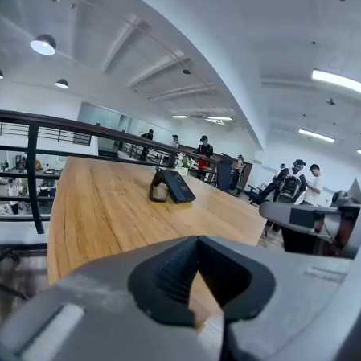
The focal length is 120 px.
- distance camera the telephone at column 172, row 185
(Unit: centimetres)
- It's 55 cm away.
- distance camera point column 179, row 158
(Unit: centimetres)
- It's 102 cm away.
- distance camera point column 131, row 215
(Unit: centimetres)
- It's 35 cm away.
